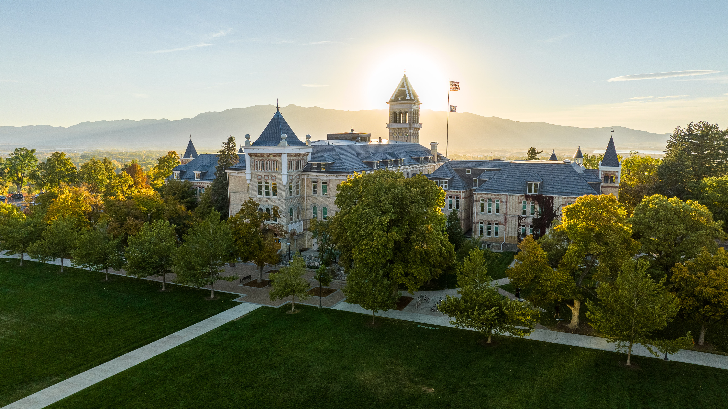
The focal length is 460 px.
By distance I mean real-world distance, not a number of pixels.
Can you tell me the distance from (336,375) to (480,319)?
34.2 ft

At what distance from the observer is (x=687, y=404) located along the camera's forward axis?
83.2 feet

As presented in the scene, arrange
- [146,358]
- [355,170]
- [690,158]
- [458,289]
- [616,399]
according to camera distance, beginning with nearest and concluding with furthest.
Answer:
1. [616,399]
2. [146,358]
3. [458,289]
4. [355,170]
5. [690,158]

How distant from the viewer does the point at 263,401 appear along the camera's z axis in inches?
1035

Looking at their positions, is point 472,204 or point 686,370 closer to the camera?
point 686,370

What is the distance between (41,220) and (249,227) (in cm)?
3318

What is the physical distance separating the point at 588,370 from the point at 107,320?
37287 mm

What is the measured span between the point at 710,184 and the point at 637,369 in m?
47.6

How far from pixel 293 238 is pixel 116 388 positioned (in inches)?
1384

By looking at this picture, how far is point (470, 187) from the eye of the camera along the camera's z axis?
7006 centimetres

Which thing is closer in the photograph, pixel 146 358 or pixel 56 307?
pixel 146 358

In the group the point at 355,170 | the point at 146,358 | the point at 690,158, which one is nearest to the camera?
the point at 146,358

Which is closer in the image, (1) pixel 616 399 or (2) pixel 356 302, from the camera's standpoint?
(1) pixel 616 399

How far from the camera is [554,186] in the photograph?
2429 inches

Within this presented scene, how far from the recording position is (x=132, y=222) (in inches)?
2211

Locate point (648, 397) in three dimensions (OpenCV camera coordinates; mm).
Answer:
(16271, 11013, 26141)

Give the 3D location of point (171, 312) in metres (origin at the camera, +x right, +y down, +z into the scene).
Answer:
(-17.01, 9.52, 40.47)

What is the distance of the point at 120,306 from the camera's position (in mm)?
42219

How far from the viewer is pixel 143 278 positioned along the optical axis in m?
50.4

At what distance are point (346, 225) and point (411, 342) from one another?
38.1 ft

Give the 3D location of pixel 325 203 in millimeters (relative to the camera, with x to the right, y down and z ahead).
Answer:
(-5212, -184, 62781)

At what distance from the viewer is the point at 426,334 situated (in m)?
35.0

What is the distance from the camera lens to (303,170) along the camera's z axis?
63.4 meters
